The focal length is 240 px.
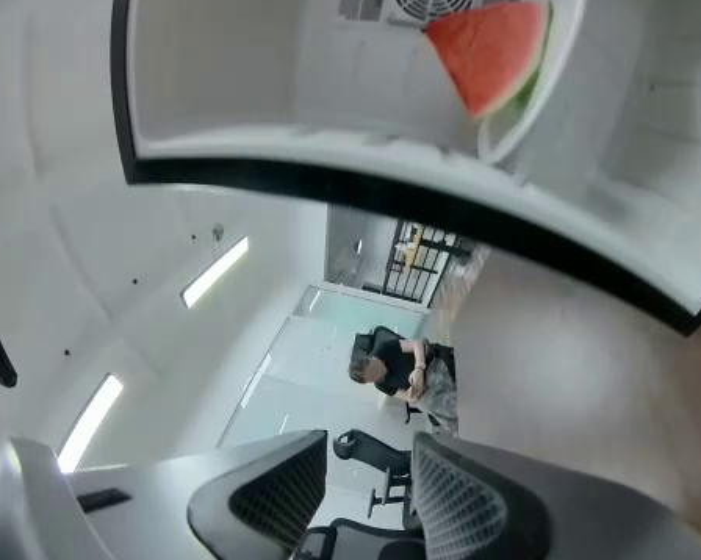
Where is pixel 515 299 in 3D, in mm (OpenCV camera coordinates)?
(361, 33, 448)

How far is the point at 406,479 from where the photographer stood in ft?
3.99

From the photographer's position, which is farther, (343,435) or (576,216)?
(343,435)

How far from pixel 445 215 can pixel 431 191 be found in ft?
0.04

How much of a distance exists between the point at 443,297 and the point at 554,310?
3426mm

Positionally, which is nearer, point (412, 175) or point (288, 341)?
point (412, 175)

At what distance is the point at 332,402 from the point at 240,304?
2.33 meters

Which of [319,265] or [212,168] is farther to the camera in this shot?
[319,265]

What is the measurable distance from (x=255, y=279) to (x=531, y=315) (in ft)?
14.60

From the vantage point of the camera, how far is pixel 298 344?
11.051 ft

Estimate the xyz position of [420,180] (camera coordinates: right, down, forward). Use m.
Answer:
(0.031, -0.046, 0.105)

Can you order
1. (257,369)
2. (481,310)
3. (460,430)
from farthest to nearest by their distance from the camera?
1. (257,369)
2. (481,310)
3. (460,430)

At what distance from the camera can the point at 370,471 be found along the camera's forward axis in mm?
2012

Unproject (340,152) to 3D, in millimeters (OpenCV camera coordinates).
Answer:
(-6, -61, 110)

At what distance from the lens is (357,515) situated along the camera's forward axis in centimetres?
164.0

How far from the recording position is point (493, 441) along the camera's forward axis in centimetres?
34.5

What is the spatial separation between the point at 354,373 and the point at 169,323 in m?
2.75

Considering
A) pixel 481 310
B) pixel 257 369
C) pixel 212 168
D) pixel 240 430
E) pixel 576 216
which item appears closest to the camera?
pixel 576 216

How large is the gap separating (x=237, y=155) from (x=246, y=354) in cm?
350.3

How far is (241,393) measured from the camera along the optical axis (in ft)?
8.67

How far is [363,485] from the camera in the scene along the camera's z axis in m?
1.89

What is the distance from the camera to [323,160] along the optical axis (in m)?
0.11

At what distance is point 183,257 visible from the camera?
3021mm
